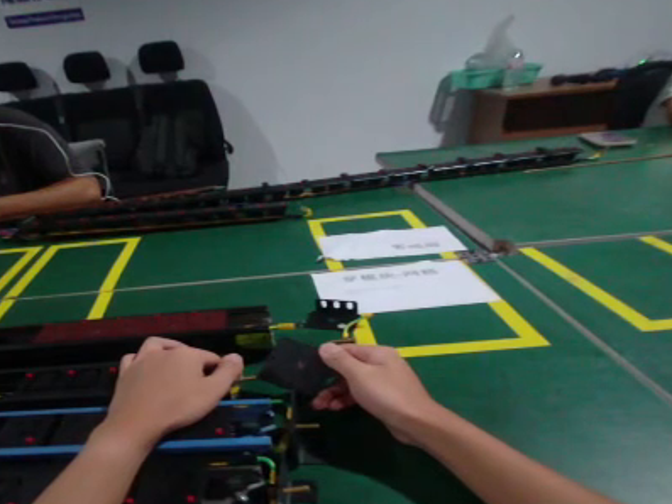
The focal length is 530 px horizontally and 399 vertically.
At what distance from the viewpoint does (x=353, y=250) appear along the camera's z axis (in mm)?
848

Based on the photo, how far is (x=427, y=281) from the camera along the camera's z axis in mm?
735

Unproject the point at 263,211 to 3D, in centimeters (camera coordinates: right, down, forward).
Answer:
(-14.1, -9.8, 101.8)

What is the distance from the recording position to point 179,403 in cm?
37.6

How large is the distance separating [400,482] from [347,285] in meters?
0.383

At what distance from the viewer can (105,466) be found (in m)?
0.300

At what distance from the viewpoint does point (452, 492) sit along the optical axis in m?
0.380

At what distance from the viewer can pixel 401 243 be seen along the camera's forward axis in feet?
2.862

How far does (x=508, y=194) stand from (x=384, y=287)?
0.546 meters

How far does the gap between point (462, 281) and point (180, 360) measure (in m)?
0.432

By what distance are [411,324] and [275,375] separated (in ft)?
0.683

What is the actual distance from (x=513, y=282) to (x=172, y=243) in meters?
0.554

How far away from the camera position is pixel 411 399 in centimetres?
39.7

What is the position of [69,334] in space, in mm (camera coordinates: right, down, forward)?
(-282, 114, 512)

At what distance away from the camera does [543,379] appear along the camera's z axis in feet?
1.686

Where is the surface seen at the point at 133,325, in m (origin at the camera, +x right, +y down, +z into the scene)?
(-0.218, 0.103, 0.535)

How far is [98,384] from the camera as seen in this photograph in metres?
0.461

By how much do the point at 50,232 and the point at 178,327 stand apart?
2.041 feet
